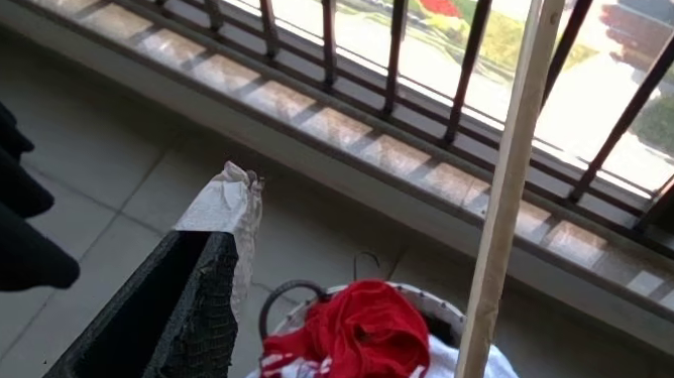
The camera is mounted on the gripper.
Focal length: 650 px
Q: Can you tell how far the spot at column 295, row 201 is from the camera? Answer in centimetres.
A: Approx. 150.2 cm
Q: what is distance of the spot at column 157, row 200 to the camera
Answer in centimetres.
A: Approx. 152.8 cm
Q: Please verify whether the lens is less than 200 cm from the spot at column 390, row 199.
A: Yep
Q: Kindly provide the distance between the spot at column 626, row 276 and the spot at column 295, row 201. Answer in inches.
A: Approx. 28.8 in
